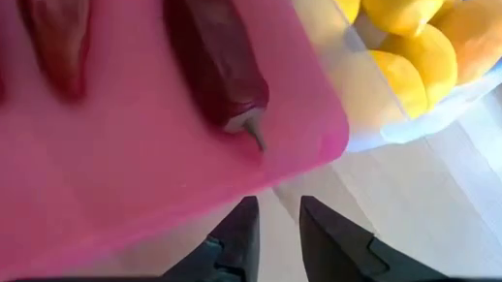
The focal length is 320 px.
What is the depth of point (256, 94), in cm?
17.6
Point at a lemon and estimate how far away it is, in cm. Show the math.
Location: (401, 6)
Opposite edges: (365, 11), (437, 11)
Size in the image = 437 − 365 = 72 px
Real size ≈ 4.4 cm
Depth = focal length × real size / size in the image = 320 × 4.4 / 72 = 19.6 cm
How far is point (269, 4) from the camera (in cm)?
18.8
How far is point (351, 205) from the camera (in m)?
0.215
